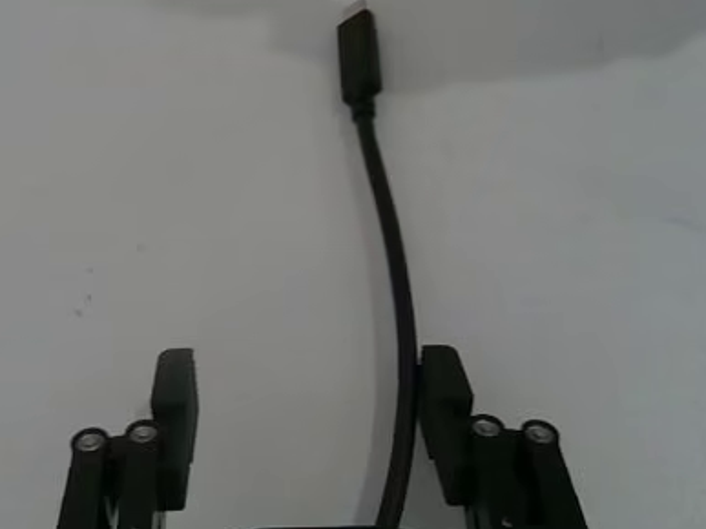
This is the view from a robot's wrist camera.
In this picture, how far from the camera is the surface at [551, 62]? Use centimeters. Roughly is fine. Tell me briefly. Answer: The surface at [551, 62] sits 22 centimeters from the camera.
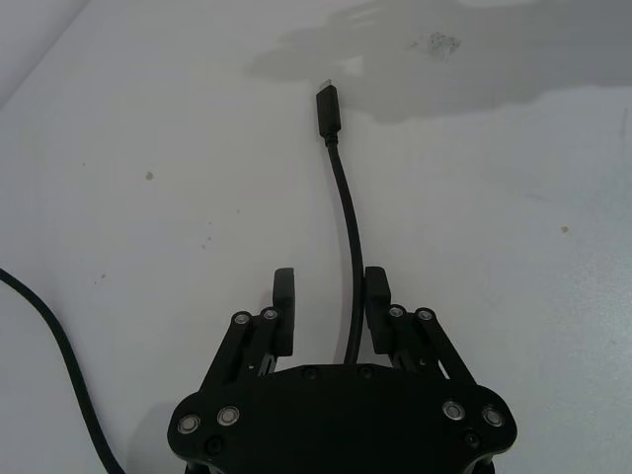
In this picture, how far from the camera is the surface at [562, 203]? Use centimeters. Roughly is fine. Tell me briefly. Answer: The surface at [562, 203] sits 17 centimeters from the camera.
